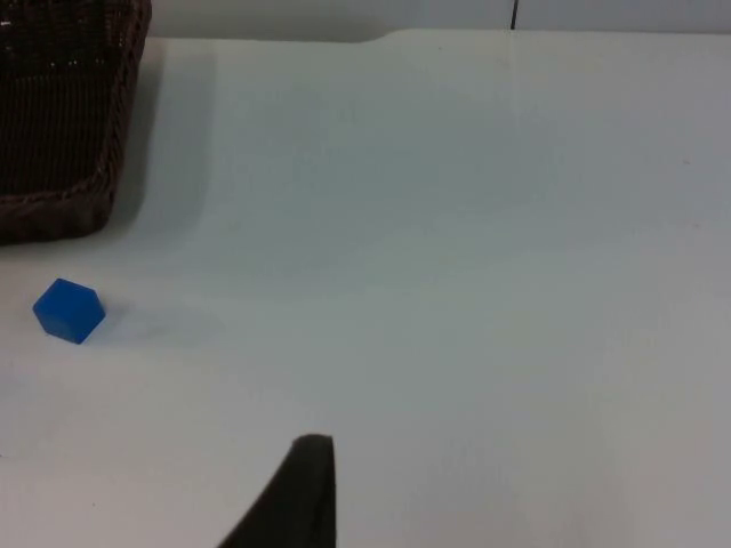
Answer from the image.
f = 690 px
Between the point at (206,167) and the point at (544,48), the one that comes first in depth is the point at (206,167).
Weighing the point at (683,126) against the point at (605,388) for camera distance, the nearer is the point at (605,388).
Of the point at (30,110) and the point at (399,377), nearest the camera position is the point at (399,377).
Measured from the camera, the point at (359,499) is 403 mm away.
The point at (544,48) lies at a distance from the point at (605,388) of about 397 mm.
